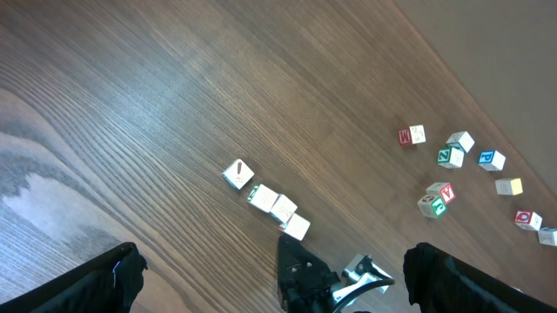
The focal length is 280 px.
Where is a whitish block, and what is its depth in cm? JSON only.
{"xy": [461, 142], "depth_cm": 51.7}
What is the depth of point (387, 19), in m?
0.52
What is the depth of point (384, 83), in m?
0.51
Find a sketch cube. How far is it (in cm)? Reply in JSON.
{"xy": [441, 188], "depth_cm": 49.8}
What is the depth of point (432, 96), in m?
0.54
